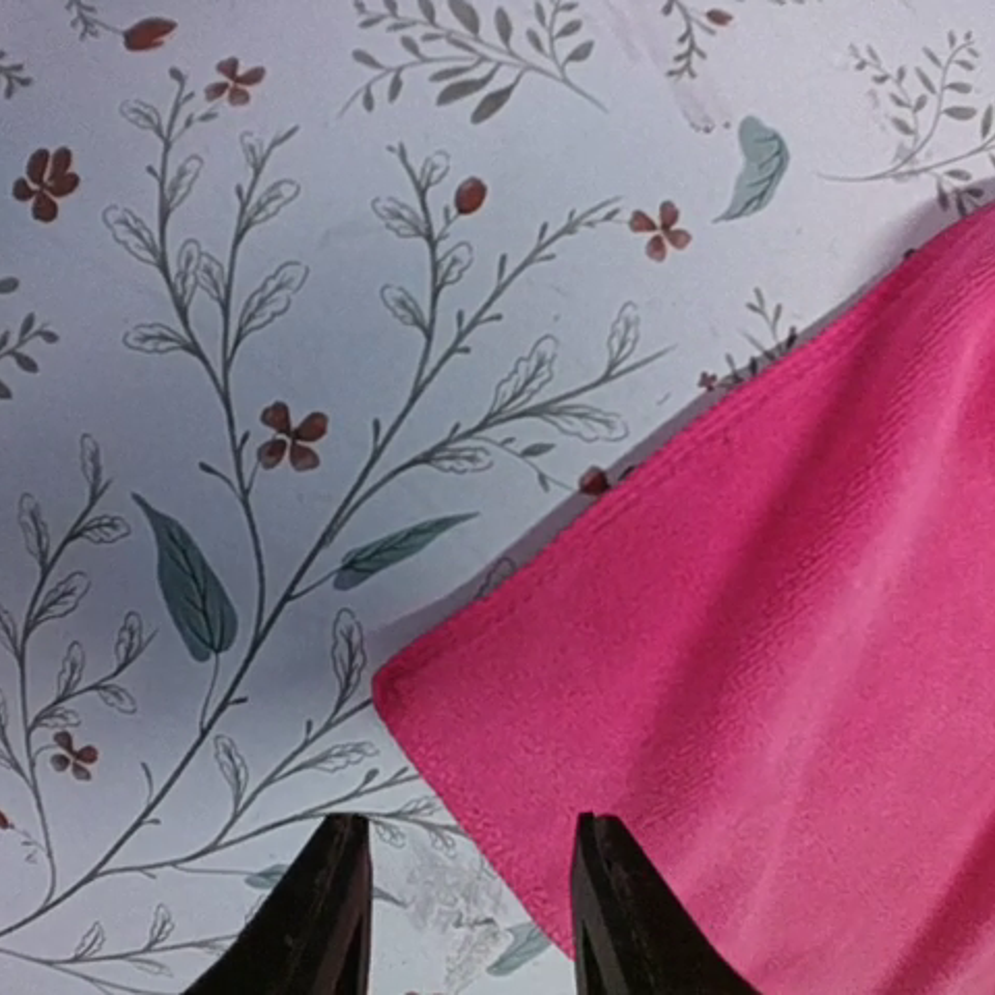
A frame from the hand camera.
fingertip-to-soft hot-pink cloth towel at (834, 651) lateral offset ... right 3.2 in
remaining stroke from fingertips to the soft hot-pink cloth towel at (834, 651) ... 1.9 in
